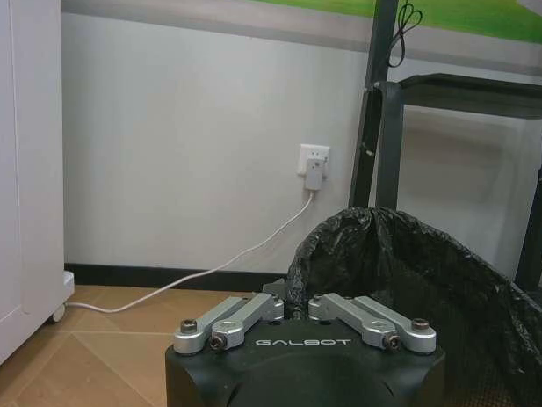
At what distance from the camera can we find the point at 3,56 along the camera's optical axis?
0.477 m

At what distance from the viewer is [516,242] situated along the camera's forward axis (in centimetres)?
105.7

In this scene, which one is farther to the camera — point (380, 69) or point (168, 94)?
point (168, 94)

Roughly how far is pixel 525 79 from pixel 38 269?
1.276 meters

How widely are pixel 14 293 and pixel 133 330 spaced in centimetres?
26.3

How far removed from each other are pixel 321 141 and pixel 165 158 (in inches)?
16.28

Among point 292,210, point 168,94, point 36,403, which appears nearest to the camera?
point 36,403

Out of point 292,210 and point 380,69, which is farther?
point 292,210

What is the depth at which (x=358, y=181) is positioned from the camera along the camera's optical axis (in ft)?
2.750

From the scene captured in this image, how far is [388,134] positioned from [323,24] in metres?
0.381

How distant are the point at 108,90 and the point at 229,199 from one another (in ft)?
1.317

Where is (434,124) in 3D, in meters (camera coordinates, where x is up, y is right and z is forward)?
(0.220, 0.456, 0.961)

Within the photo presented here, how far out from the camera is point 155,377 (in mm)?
600

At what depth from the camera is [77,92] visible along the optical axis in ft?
2.773

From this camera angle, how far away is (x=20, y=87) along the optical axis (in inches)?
20.57

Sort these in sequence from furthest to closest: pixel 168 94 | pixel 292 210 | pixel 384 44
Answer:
1. pixel 292 210
2. pixel 168 94
3. pixel 384 44

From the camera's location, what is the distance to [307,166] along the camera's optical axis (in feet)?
3.018

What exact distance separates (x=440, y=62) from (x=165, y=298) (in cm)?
96.7

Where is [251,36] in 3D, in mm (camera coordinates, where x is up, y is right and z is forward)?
(415, -48, 867)

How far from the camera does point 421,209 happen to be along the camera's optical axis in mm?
1004

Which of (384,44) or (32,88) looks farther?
(384,44)

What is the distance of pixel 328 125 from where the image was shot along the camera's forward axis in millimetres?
928

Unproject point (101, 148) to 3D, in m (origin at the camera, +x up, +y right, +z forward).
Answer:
(0.137, -0.427, 0.875)
